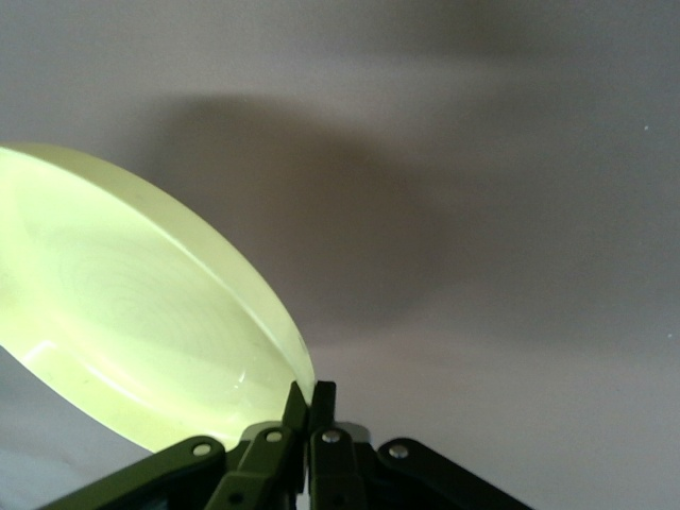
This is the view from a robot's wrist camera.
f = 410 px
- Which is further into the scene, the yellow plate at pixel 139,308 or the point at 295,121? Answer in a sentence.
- Comparing the yellow plate at pixel 139,308 with the point at 295,121, the object at greater depth is the point at 295,121.
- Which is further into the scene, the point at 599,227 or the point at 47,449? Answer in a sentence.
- Comparing the point at 599,227 with the point at 47,449, the object at greater depth is the point at 47,449.
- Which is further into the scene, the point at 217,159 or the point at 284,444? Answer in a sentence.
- Comparing the point at 217,159 with the point at 284,444, the object at greater depth is the point at 217,159.
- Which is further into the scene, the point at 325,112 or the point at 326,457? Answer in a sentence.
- Comparing the point at 325,112 with the point at 326,457, the object at greater depth is the point at 325,112.
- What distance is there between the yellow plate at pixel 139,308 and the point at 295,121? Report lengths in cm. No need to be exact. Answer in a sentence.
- The distance of the yellow plate at pixel 139,308 from the point at 295,121 is about 12 cm.
